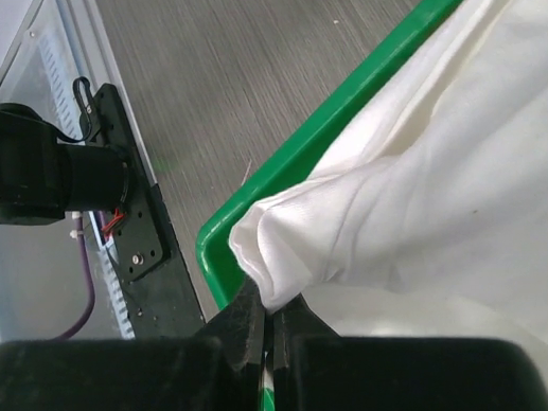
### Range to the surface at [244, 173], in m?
0.318 metres

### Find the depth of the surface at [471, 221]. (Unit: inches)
6.4 inches

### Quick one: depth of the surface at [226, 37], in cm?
32.2 centimetres

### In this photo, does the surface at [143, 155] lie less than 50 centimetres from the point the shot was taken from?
Yes

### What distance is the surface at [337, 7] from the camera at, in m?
0.260 metres

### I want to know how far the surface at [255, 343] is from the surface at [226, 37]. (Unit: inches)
11.3 inches

